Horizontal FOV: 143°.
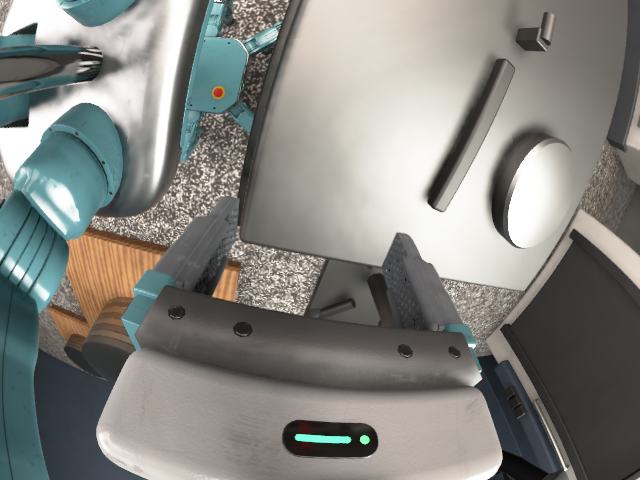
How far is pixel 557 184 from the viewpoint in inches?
15.38

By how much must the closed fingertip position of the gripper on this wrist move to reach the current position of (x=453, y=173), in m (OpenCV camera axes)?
(0.232, -0.111, 0.237)

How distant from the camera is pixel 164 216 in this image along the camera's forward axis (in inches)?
48.81

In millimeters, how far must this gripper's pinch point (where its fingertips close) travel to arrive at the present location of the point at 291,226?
301

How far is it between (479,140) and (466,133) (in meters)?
0.03

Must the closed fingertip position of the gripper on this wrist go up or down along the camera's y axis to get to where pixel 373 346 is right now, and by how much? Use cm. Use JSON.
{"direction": "down", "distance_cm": 3.1}

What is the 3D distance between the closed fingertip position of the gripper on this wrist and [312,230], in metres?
0.30

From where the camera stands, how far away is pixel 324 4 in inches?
10.08

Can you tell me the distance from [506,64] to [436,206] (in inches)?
11.74

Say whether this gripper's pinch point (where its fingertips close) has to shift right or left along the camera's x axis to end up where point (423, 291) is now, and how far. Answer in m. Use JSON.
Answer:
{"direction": "right", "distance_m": 0.049}

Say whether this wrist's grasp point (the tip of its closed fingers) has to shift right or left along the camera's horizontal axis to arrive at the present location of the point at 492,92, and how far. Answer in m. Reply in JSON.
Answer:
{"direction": "right", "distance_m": 0.292}

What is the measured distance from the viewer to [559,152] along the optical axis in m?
0.35

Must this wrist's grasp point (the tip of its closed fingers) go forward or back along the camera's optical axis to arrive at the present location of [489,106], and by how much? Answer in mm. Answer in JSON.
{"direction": "forward", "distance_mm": 171}

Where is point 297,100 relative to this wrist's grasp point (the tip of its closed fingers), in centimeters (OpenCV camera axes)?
(-3.0, -20.0, 18.2)

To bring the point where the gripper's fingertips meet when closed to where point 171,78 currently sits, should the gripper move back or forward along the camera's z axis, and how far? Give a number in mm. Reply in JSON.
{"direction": "forward", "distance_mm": 81}

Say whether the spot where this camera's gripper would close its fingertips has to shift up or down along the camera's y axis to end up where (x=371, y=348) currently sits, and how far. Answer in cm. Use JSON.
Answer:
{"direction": "down", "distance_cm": 3.1}

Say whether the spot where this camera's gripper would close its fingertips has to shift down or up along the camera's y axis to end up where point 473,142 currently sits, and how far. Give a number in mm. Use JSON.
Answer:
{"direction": "up", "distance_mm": 162}

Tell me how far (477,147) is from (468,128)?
1.43 inches

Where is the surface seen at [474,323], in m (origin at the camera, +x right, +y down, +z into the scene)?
(1.544, 0.834, 2.155)

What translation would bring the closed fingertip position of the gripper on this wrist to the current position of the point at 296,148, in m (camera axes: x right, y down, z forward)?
(-0.033, -0.137, 0.223)
